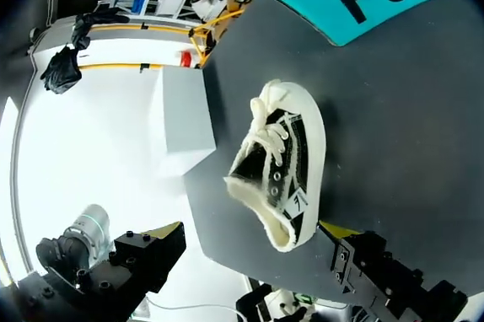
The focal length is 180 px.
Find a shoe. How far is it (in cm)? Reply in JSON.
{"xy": [273, 178], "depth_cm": 20.9}
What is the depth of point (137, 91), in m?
1.477
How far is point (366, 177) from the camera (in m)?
0.192
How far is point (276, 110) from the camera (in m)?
0.228
